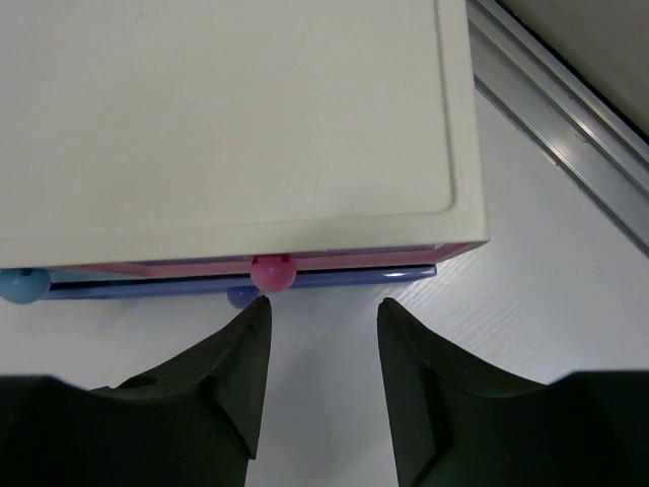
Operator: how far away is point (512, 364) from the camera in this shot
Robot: 267 mm
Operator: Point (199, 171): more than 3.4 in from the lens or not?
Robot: Yes
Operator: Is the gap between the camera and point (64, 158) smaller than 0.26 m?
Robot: Yes
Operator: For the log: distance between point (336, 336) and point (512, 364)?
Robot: 121 mm
